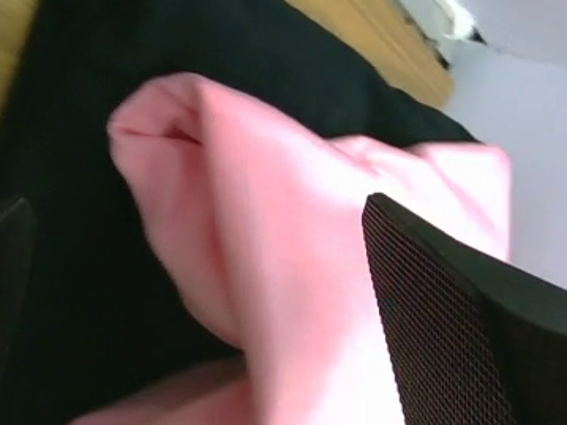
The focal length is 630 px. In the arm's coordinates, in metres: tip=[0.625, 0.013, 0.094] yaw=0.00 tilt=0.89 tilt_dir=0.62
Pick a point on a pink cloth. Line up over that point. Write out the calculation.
Pink cloth: at (251, 201)
Spot straight below the gripper: (92, 154)
Offset right in the image ≈ 0.023 m
Offset up in the image ≈ -0.009 m
Image right, in the arm's axes = (cos(yaw), sin(yaw)) = (cos(0.00), sin(0.00)) = (1.000, 0.000)
Image up, in the arm's axes = (-sin(yaw), cos(yaw)) = (0.000, 1.000)
Move = offset right × image right + offset up × image up = 0.023 × (1.000, 0.000) + (-0.009) × (0.000, 1.000) = (0.023, -0.009) m
New position = tip + move = (0.625, 0.013) + (0.023, -0.009) = (0.648, 0.004) m
Length of the move = √(0.023² + (-0.009)²) = 0.025 m
Lined up to begin with (within 0.02 m)? 0.025 ≥ 0.02, so no
